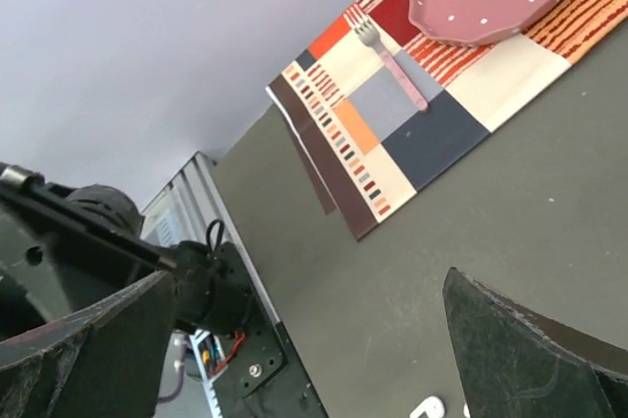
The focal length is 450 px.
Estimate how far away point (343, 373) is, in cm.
44.0
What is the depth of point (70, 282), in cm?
18.6
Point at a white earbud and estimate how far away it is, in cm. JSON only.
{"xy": [432, 405], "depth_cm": 36.9}
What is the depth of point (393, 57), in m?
0.56
